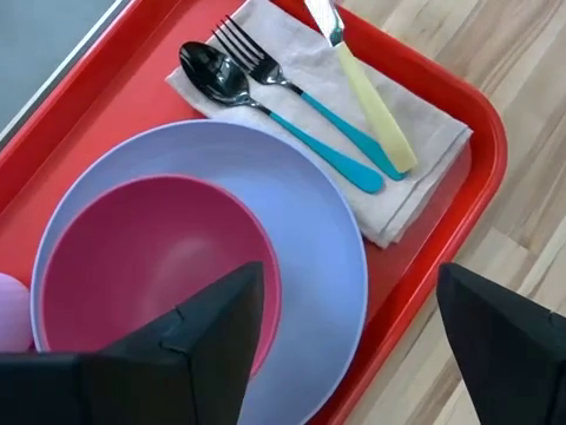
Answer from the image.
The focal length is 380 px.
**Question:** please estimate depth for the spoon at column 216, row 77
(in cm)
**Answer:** 32.8 centimeters.

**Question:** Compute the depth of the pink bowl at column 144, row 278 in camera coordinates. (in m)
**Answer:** 0.289 meters.

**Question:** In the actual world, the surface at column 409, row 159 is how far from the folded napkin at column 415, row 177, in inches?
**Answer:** 0.6 inches.

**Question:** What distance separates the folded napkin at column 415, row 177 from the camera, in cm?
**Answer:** 30.2 centimeters.

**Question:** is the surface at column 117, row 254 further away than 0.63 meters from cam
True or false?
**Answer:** False.

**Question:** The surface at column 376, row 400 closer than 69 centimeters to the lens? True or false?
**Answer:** True.

